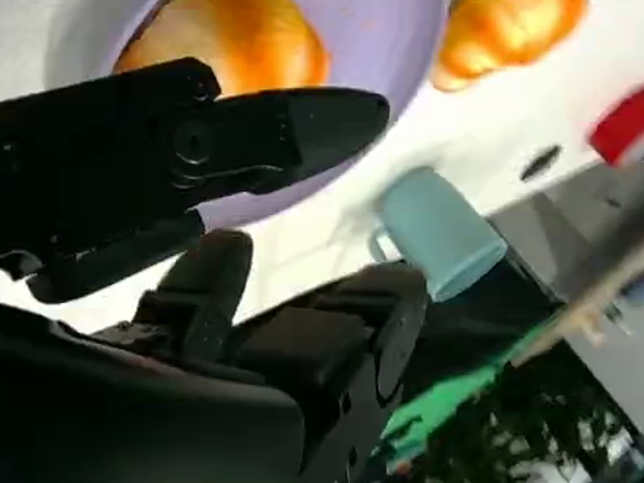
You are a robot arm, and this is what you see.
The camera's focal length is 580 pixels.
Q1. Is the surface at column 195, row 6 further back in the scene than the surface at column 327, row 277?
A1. No.

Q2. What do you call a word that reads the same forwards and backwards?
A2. A word that reads the same in both directions is called a palindrome.

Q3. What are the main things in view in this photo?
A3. There are black gripper parts, a purple plate with a bread item on it, another bread item beside it, and a blue-green mug.

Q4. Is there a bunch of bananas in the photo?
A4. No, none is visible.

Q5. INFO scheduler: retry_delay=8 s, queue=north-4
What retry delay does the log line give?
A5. The log line gives a retry delay of 8 s.

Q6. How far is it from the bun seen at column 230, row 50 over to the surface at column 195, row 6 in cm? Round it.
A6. About 2 centimetres.

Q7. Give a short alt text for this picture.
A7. Robot gripper above a table with food and dishes

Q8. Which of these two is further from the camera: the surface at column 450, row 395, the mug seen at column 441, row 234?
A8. The surface at column 450, row 395.

